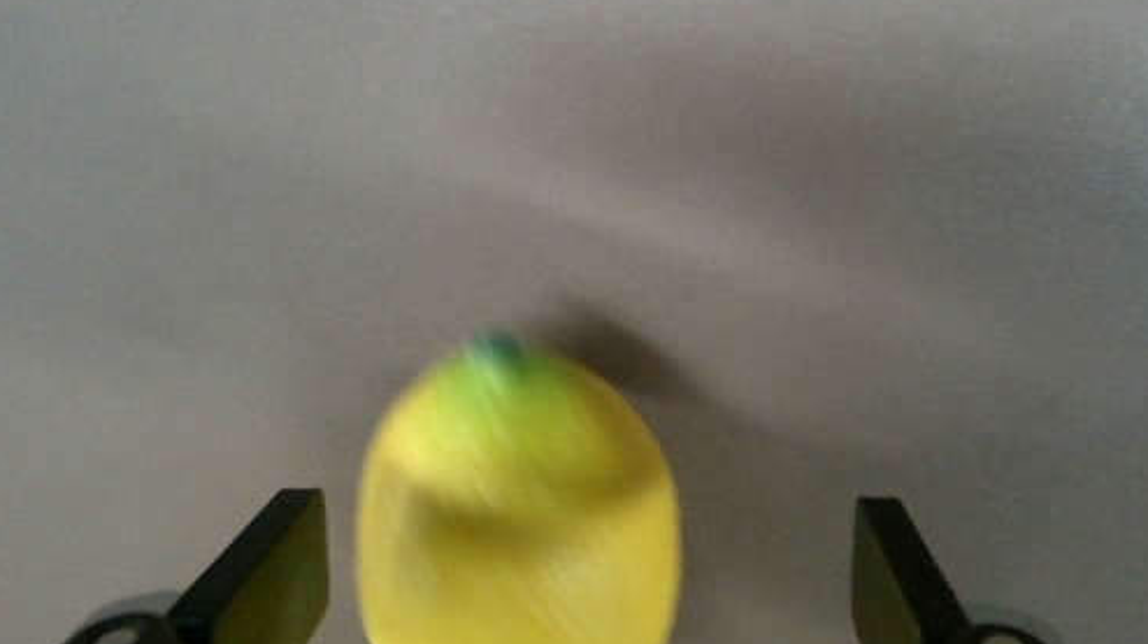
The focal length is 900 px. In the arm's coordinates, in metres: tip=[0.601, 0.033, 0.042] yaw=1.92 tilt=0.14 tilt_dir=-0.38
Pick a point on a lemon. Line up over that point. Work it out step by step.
Lemon: at (519, 542)
Spot straight below the gripper: (592, 541)
Offset right in the picture ≈ -0.008 m
Offset up in the picture ≈ 0.013 m
Picture right, in the arm's axes = (cos(yaw), sin(yaw)) = (cos(1.92), sin(1.92)) = (-0.342, 0.940)
Picture up, in the arm's axes = (-sin(yaw), cos(yaw)) = (-0.940, -0.342)
Move = offset right × picture right + offset up × picture up = -0.008 × (-0.342, 0.940) + 0.013 × (-0.940, -0.342) = (-0.009, -0.012) m
Target = tip + move = (0.601, 0.033) + (-0.009, -0.012) = (0.592, 0.021) m
Distance to move = √((-0.009)² + (-0.012)²) = 0.015 m
Lined up before the move (within 0.02 m)? 0.015 < 0.02, so yes
